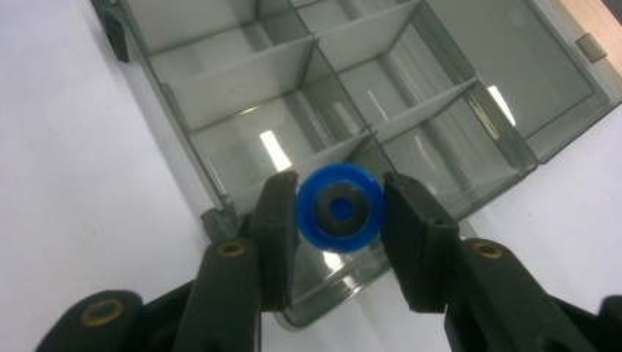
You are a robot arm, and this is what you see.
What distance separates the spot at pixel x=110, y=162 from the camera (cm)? I'd estimate 14.5cm.
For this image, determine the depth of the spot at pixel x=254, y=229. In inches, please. Approximately 2.7in.
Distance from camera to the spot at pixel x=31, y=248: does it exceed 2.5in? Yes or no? Yes
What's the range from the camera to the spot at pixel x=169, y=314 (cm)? I'd say 6.3cm.
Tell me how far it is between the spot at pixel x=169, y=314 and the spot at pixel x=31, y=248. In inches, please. Somewhere around 4.3in.
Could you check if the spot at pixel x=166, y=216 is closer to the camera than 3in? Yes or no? No
